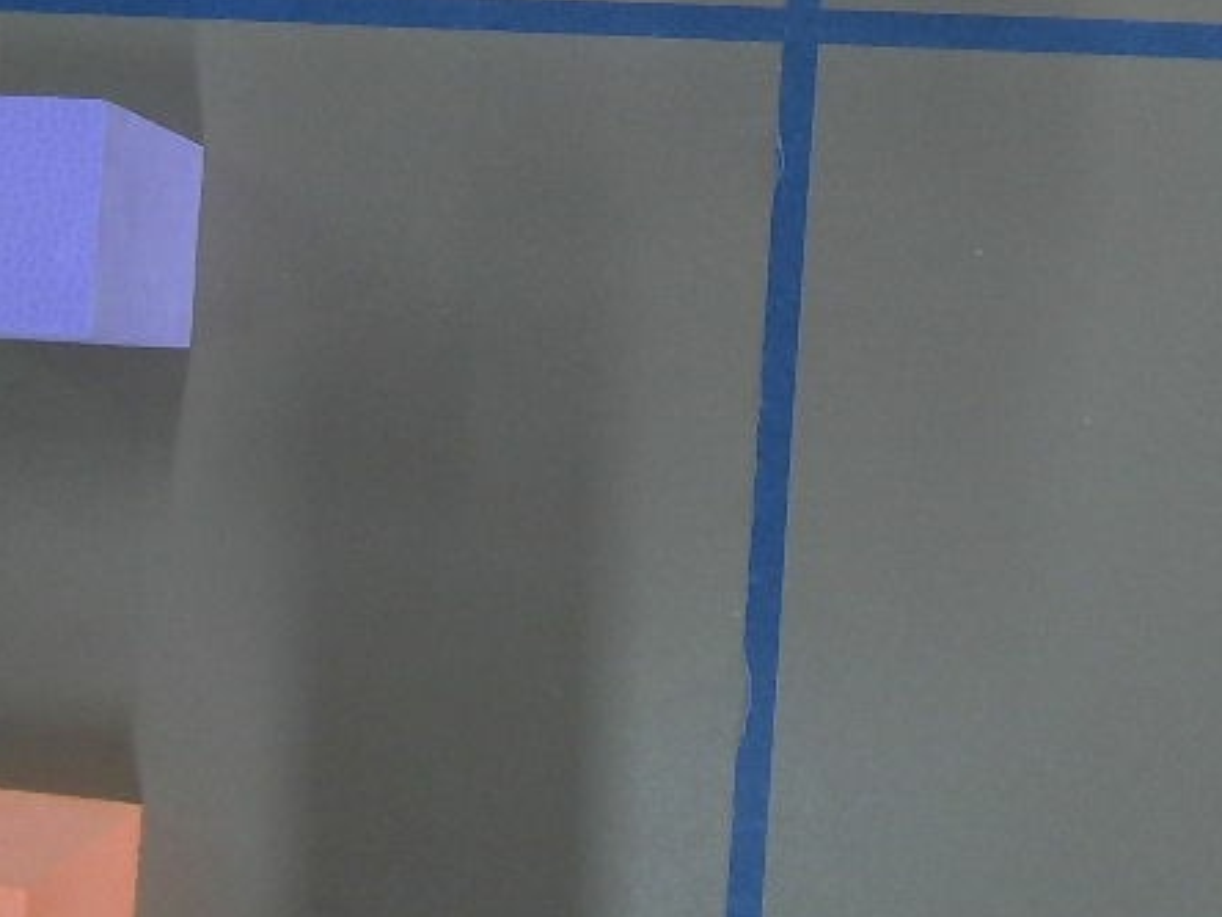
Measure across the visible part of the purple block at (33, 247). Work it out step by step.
Actual size ≈ 6.1 cm
Endpoints: (27, 337), (44, 98)
Size in pixels = √((44 − 27)² + (337 − 98)²) = 240 px
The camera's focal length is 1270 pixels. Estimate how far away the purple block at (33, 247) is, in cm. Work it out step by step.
Distance from the camera = focal length × actual size ÷ size in pixels = 1270 × 6.1 ÷ 240 = 32.3 cm
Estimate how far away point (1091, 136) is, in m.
0.358
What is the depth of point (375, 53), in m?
0.376
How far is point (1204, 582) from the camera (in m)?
0.352
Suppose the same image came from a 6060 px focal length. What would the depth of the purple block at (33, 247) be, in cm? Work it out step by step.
Distance from the camera = focal length × actual size ÷ size in pixels = 6060 × 6.1 ÷ 240 = 154.0 cm
